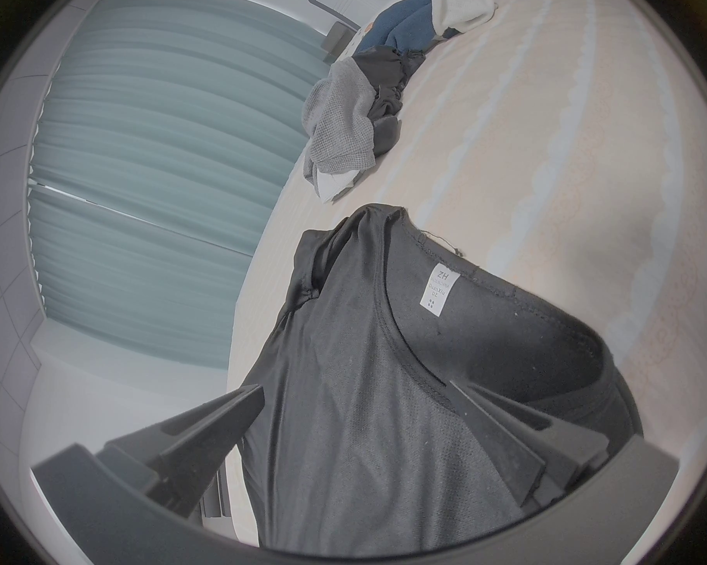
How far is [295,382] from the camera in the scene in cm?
24.6

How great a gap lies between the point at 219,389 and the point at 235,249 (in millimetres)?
1713

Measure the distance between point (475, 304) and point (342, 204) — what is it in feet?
0.772

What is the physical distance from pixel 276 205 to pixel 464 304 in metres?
1.119

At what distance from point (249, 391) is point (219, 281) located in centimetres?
181.4

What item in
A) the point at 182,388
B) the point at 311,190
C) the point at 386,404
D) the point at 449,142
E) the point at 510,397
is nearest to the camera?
the point at 510,397

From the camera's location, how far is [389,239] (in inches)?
7.06

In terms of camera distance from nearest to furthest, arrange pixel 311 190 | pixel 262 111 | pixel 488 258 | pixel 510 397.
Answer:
1. pixel 510 397
2. pixel 488 258
3. pixel 311 190
4. pixel 262 111

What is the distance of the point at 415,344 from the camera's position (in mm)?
133

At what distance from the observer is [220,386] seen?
1948 mm

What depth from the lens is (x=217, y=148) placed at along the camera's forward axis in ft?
3.284

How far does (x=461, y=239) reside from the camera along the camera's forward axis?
0.403 ft

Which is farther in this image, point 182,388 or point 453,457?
point 182,388

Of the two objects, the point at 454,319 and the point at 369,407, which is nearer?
the point at 454,319

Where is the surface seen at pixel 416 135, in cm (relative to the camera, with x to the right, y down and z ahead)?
(7.2, -16.6, 19.2)

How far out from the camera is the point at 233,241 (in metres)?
1.393

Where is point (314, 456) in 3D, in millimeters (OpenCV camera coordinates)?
(-41, 185, 169)

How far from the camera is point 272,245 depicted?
2.249ft

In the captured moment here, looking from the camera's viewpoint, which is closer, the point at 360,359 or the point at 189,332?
the point at 360,359

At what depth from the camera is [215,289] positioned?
1546 millimetres

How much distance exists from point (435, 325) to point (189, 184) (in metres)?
1.649

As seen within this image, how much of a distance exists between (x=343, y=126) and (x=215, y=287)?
179.9 centimetres

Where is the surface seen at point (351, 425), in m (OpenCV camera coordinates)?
(-0.001, 0.119, 0.145)
